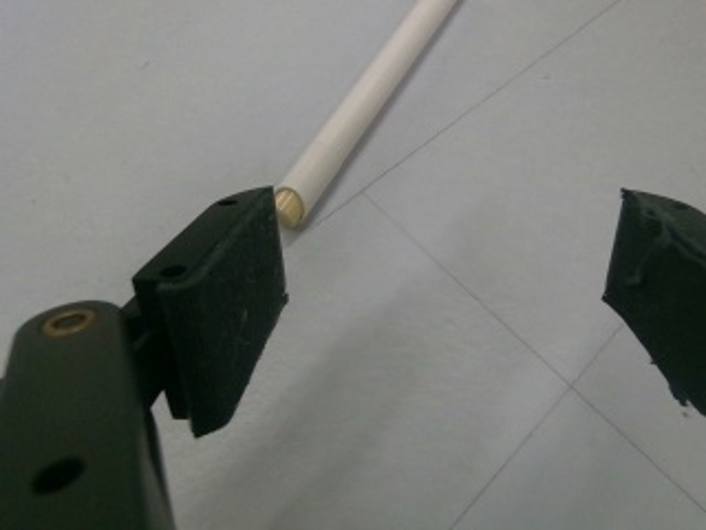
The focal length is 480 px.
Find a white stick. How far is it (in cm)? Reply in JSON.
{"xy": [360, 109], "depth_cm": 17.1}
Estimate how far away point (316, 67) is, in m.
0.189
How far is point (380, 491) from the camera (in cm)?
12.4
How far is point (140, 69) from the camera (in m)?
0.183
